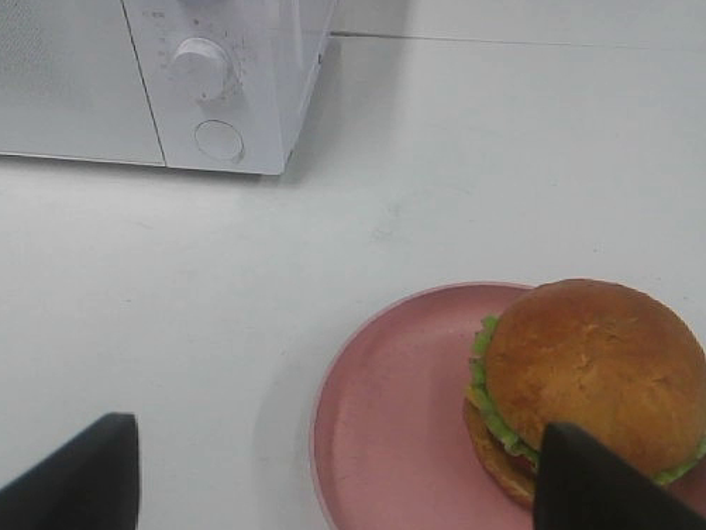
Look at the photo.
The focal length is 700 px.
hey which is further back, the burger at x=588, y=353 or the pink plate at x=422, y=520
pink plate
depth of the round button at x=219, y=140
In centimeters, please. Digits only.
52.0
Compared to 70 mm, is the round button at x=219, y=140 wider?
No.
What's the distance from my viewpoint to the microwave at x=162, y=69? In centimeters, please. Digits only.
48.2
